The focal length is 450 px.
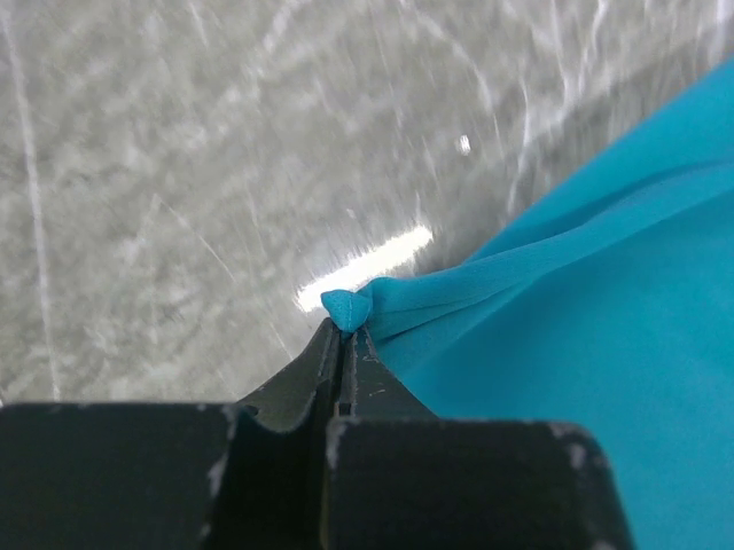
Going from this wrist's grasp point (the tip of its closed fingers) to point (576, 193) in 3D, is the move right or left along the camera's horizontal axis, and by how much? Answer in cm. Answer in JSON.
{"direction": "right", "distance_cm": 9.9}

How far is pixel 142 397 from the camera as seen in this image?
10.67 inches

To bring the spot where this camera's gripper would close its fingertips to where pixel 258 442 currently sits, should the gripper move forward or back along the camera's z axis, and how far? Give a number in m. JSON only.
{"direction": "back", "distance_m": 0.108}

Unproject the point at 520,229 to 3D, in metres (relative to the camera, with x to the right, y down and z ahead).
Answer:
(0.068, -0.021, 0.196)

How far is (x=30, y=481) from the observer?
30mm

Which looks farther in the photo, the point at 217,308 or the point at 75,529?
the point at 217,308

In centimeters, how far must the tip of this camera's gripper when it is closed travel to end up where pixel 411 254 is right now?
10.2

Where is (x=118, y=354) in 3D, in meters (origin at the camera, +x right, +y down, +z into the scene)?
(-0.151, 0.047, 0.272)

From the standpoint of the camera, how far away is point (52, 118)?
27.2 centimetres

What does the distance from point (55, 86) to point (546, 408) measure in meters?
0.339

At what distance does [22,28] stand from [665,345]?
40.6 cm

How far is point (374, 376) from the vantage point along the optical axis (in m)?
0.096

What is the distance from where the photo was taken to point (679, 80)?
0.711 ft

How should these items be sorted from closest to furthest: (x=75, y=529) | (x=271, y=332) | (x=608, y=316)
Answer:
1. (x=75, y=529)
2. (x=608, y=316)
3. (x=271, y=332)

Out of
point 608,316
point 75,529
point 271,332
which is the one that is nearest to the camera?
point 75,529

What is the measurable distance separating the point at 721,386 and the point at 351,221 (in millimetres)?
200

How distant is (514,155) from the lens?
0.757 feet

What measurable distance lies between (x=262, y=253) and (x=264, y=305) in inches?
1.16

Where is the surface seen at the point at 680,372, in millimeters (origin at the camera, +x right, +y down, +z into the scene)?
(154, 47, 217)

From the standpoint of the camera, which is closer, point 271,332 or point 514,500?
point 514,500

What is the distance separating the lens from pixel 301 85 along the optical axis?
24.7 cm

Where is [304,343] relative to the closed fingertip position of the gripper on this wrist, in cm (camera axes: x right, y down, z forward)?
(-2.8, 1.9, 10.4)

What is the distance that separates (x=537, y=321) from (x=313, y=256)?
123 mm

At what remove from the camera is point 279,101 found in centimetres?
24.9

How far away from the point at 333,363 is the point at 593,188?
0.153 metres

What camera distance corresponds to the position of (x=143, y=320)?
0.268m

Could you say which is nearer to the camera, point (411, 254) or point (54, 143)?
point (411, 254)
